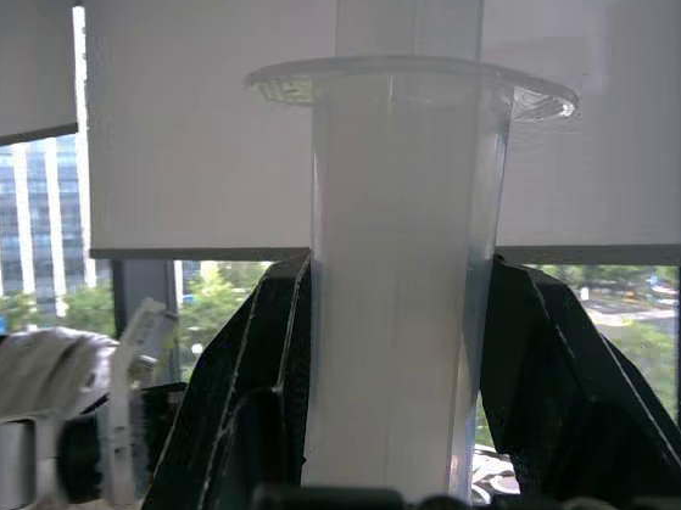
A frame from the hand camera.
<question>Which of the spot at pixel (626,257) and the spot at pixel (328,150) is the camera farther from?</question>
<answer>My answer is the spot at pixel (626,257).</answer>
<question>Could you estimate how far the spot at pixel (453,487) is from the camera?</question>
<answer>0.094 m.</answer>
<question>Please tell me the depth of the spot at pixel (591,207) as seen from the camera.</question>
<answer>0.619 m, roughly.</answer>
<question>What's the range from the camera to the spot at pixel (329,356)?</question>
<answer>Roughly 0.090 m.</answer>
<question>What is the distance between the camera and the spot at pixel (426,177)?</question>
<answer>Its depth is about 0.080 m.</answer>
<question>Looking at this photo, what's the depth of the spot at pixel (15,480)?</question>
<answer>About 0.251 m.</answer>
